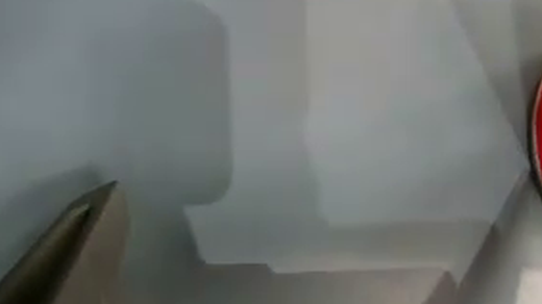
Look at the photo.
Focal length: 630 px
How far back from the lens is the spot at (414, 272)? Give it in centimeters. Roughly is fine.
Its depth is about 14 cm.
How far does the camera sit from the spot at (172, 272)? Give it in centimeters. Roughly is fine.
Roughly 14 cm.
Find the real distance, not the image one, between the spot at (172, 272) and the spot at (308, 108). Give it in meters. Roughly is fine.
Just about 0.05 m.
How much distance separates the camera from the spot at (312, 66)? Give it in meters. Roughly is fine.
0.15 m.
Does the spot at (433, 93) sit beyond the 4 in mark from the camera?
yes
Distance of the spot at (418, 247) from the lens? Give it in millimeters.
Estimated at 142 mm.
